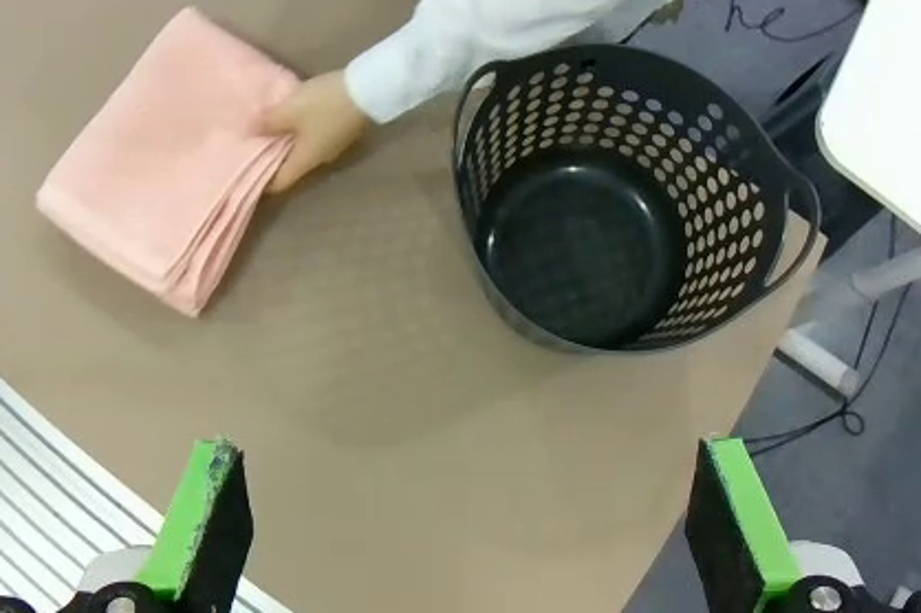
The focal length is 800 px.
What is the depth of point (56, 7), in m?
0.819
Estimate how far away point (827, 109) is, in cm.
81.4
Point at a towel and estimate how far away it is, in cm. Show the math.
Position in the image: (166, 162)
Edge pixels: (110, 265), (252, 46)
Size in pixels = √((252 - 110)² + (265 - 46)²) = 261 px
Actual size ≈ 25.0 cm
Depth = focal length × actual size / size in pixels = 800 × 25.0 / 261 = 76.6 cm
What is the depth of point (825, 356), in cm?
162.6
